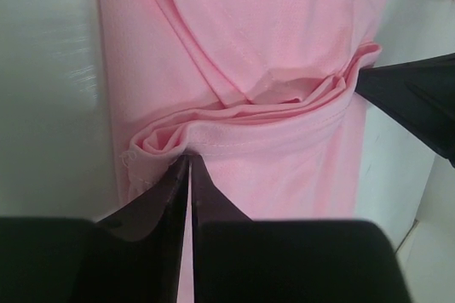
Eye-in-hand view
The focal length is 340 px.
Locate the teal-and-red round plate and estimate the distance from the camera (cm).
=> This photo doesn't show any teal-and-red round plate.
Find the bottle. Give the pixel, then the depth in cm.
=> I can't find the bottle in this picture.
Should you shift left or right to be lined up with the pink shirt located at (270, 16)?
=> Right.
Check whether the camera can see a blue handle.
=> No.
